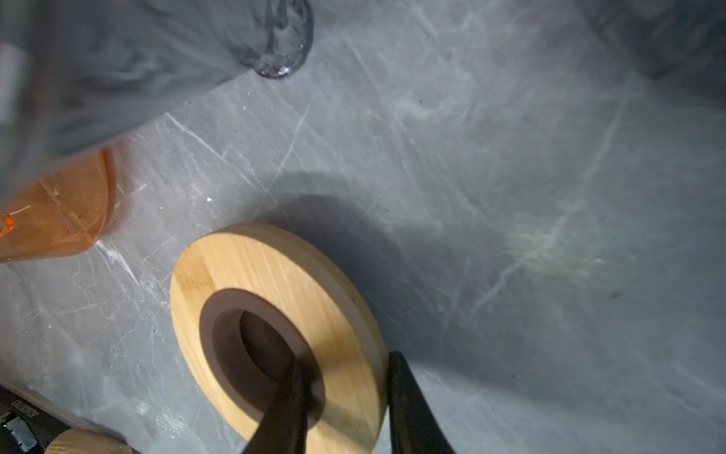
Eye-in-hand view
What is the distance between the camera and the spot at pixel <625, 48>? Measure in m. Somewhere near 0.067 m.
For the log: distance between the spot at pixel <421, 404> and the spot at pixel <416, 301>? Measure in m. The distance is about 0.037 m.
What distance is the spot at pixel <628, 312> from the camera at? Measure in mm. I'd say 78 mm.
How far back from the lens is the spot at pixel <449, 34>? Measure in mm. Around 80 mm.
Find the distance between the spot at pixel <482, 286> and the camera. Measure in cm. The spot at pixel <482, 286> sits about 9.1 cm away.
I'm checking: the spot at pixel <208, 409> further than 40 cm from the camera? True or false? False.
